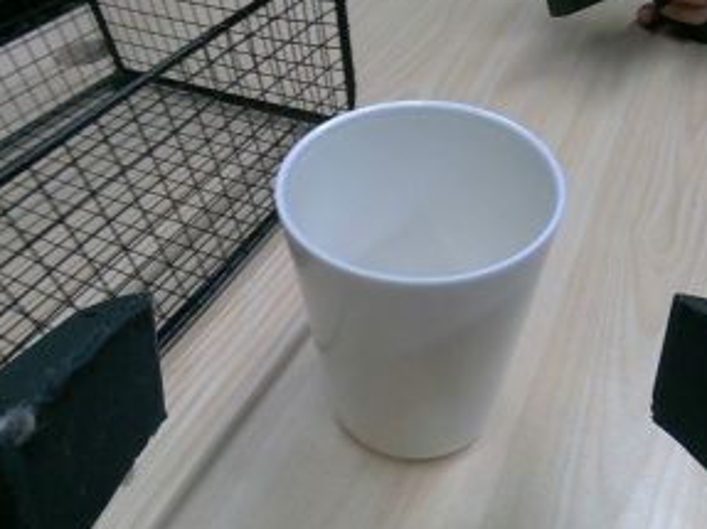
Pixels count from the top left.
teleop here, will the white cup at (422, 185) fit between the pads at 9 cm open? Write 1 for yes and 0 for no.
1
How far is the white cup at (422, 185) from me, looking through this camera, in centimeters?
17.6 cm
